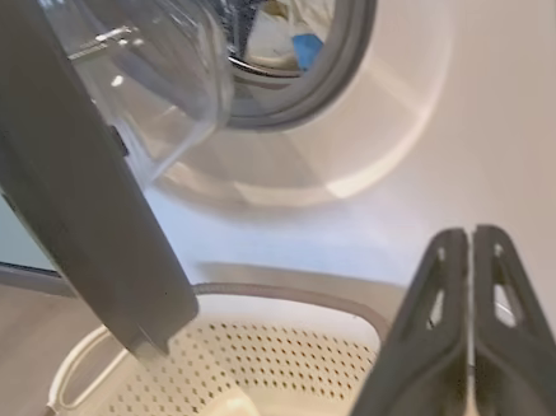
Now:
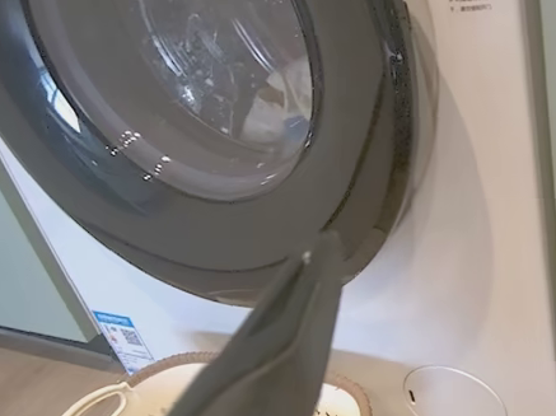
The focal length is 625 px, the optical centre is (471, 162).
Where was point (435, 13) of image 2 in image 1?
out of view
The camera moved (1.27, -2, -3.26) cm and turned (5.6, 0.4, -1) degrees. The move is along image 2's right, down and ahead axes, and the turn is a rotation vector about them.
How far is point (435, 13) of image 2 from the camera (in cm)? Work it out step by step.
Match in image 1: out of view, so can't triangulate
Estimated depth ≈ 41.4 cm
